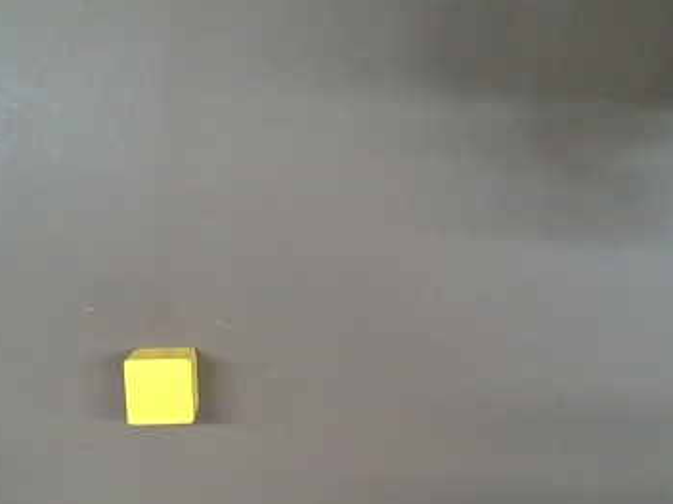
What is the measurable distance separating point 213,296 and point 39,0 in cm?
25.7

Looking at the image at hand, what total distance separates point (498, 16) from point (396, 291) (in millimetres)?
216

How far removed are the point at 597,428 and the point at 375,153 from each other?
0.281 meters

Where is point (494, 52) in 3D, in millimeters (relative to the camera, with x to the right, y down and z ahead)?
(115, -146, 580)

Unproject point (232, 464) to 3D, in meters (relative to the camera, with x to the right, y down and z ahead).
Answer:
(-0.084, 0.173, 0.582)

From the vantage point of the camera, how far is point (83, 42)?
0.560 m

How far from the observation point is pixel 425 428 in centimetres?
59.1

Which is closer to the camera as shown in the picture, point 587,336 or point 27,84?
point 27,84

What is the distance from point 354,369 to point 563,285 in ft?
0.570

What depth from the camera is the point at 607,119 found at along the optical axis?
58.8 cm

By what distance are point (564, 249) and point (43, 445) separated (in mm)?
443

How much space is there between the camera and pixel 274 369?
58.1cm

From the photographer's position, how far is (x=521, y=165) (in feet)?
1.921

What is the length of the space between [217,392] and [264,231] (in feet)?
0.436

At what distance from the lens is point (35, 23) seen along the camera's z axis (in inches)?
21.92

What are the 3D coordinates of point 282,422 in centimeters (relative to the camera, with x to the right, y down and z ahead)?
(-4.4, 13.8, 58.3)

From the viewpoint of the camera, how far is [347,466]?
58.8 cm

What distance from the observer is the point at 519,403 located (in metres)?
0.595

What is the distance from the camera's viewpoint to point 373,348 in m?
0.585
